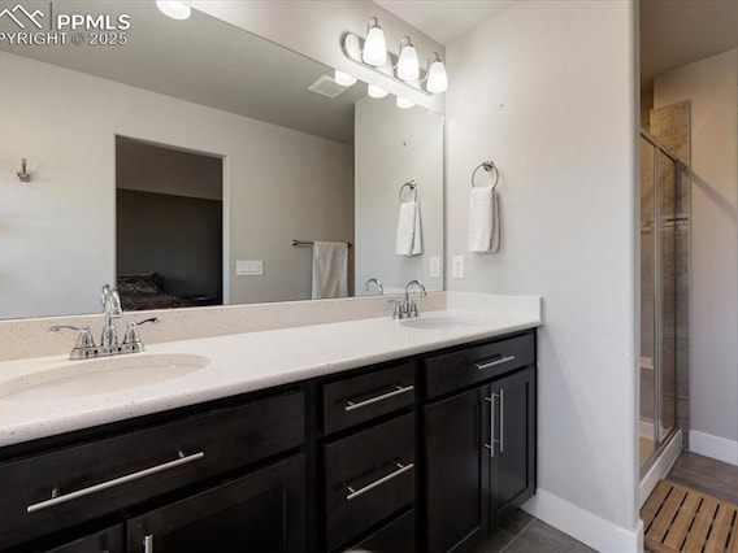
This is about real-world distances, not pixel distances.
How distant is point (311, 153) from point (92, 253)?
3.10 ft

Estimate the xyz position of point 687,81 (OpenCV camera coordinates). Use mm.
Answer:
(2048, -1255, 2351)

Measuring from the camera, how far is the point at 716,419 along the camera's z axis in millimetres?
2218

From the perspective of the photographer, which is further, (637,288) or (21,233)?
(637,288)

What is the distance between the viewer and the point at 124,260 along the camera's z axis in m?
1.27

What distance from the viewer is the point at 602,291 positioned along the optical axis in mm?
1529

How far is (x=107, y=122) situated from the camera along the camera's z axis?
4.10 feet

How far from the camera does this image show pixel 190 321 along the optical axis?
4.48ft

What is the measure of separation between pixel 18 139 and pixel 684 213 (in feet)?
10.6

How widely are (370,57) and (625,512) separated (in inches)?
87.1

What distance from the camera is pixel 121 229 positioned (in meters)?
1.27

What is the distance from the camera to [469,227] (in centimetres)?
199

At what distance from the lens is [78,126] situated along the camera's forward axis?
3.95 ft

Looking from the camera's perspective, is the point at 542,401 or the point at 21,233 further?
the point at 542,401

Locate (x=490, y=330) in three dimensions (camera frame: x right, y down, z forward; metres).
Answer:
(0.48, 0.21, 1.47)

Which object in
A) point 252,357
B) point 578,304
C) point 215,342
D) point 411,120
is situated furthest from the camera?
point 411,120

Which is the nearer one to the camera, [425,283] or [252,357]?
[252,357]

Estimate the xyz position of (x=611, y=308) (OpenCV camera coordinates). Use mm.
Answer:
(988, 130, 1505)

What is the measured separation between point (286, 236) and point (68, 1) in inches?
39.1

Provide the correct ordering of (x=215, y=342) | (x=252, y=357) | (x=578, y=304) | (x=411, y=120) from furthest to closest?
(x=411, y=120), (x=578, y=304), (x=215, y=342), (x=252, y=357)

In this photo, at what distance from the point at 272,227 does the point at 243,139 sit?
369 millimetres

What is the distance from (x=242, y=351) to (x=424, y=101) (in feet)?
5.46

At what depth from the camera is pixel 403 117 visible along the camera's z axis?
80.6 inches
